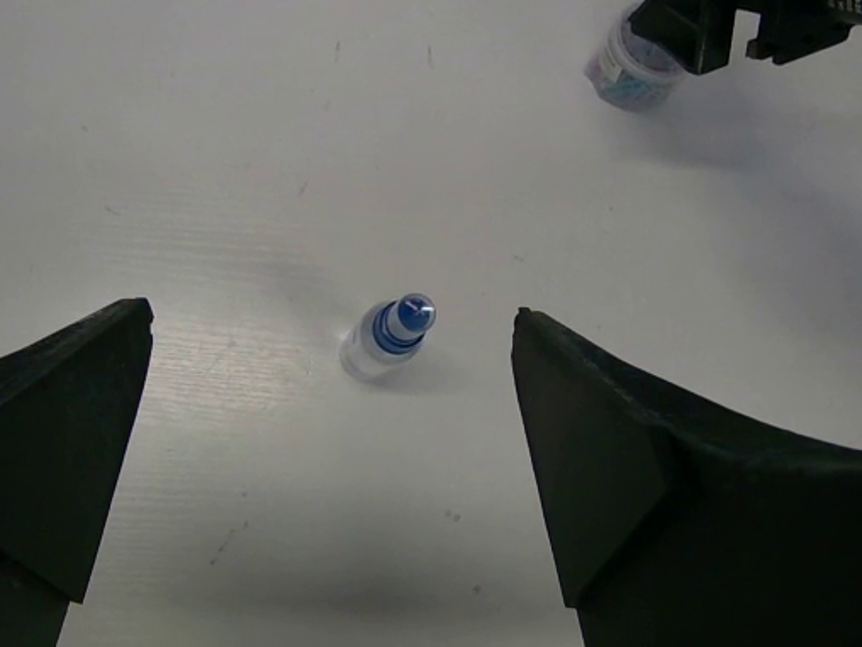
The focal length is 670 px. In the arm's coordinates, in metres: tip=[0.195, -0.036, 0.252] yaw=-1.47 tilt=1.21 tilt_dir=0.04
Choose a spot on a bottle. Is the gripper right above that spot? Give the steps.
Bottle: at (382, 342)
Where the gripper would land: (279, 407)
Offset right in the picture ≈ 0.040 m
Offset up in the picture ≈ 0.021 m
Picture right, in the arm's axes = (cos(yaw), sin(yaw)) = (cos(-1.47), sin(-1.47)) = (0.101, -0.995)
Picture up, in the arm's axes = (-sin(yaw), cos(yaw)) = (0.995, 0.101)
Move = offset right * picture right + offset up * picture up = 0.040 * (0.101, -0.995) + 0.021 * (0.995, 0.101) = (0.025, -0.038) m
Goal = tip + move = (0.195, -0.036) + (0.025, -0.038) = (0.220, -0.074) m
Length of the move = sqrt(0.025^2 + (-0.038)^2) = 0.045 m
Lined up (within 0.02 m)? 0.045 >= 0.02, so no
